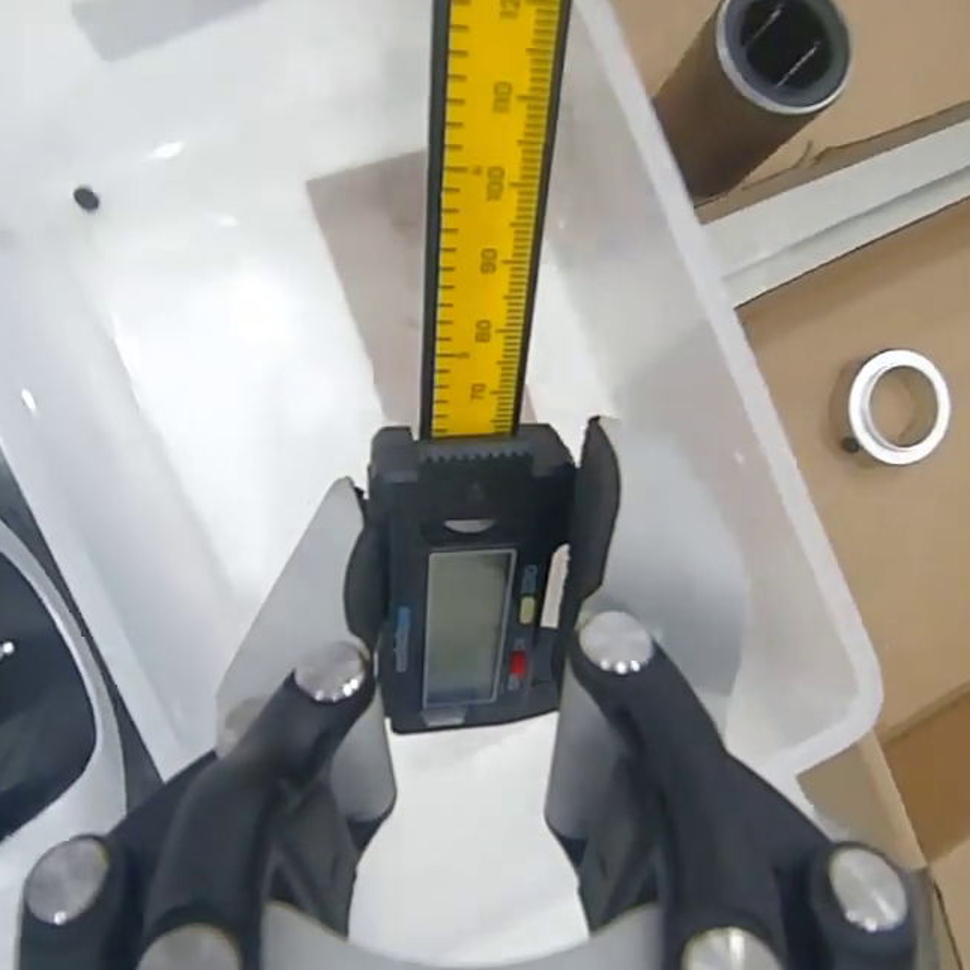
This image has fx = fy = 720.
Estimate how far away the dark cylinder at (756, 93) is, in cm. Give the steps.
Real size ≈ 4.7 cm
Edges: (701, 29), (792, 134)
Size in the image = √((792 − 701)² + (134 − 29)²) = 139 px
Depth = focal length × real size / size in the image = 720 × 4.7 / 139 = 24.3 cm
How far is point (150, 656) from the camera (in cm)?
20.0
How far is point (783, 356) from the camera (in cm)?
31.0
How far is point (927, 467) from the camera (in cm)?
32.2
